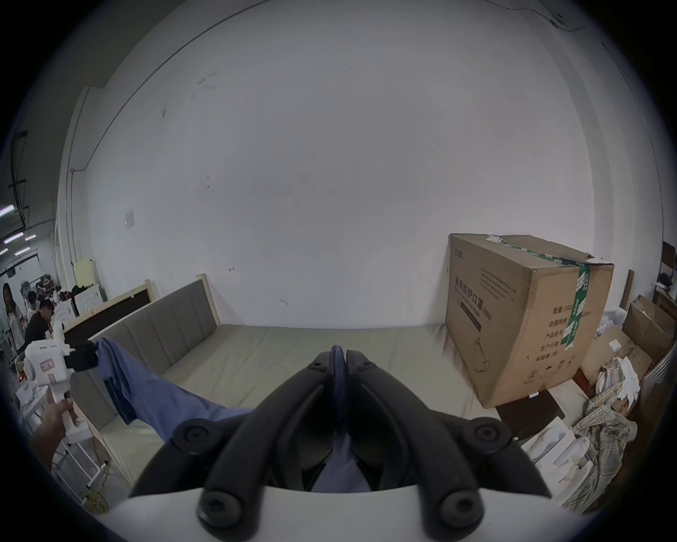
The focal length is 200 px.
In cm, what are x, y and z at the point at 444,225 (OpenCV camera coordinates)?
(51.8, -22.5, 87.7)

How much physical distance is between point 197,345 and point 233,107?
1500 millimetres

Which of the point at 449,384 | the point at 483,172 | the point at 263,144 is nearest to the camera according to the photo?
the point at 449,384

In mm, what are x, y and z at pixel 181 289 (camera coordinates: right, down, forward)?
(-952, 109, 970)

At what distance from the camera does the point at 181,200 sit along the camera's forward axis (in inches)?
42.04

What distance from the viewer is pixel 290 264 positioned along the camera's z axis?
1065mm

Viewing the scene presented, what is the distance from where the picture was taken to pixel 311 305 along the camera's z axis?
3.652ft

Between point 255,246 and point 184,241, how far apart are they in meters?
0.636

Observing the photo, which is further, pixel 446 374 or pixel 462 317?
pixel 462 317

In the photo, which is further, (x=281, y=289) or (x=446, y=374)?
(x=281, y=289)

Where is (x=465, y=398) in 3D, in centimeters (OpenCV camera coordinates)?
(44.8, 44.8, 52.0)

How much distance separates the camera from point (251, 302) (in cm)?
118.0

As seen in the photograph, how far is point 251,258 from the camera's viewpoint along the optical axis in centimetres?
109.4

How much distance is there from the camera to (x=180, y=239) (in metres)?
1.153

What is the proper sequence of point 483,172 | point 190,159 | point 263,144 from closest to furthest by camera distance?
1. point 483,172
2. point 263,144
3. point 190,159

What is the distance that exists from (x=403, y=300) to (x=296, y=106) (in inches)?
46.91

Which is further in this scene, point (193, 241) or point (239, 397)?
point (193, 241)

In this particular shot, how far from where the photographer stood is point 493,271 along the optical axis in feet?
1.685

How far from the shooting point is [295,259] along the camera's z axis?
1.052 m

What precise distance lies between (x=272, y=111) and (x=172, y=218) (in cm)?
103.9

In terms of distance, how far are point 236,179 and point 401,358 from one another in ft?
4.136

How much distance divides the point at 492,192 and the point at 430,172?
0.358 metres

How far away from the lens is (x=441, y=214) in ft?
2.838
